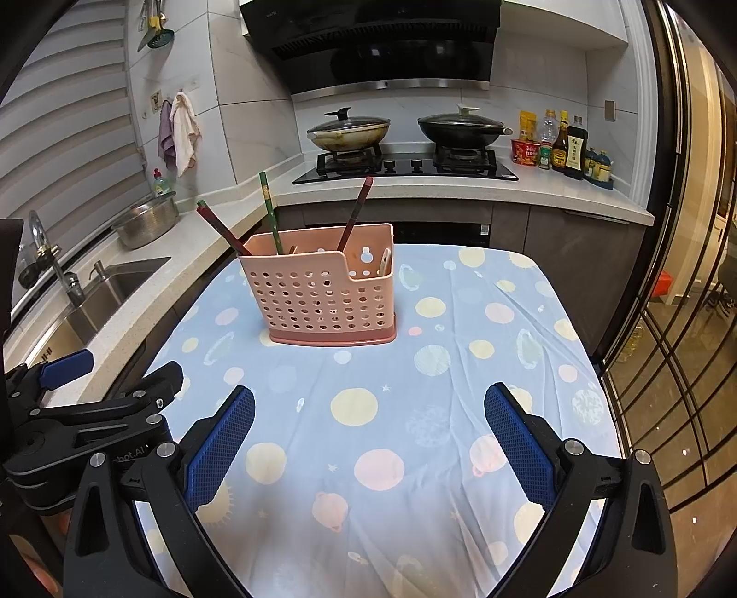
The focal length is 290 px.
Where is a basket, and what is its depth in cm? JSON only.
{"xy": [321, 296], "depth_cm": 33.0}
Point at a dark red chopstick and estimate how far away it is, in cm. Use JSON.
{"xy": [369, 179], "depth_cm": 25.7}
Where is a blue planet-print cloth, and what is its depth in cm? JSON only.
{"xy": [369, 480], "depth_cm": 23.9}
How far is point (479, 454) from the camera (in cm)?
24.5
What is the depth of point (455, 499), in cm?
21.3
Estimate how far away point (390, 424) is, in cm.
28.6
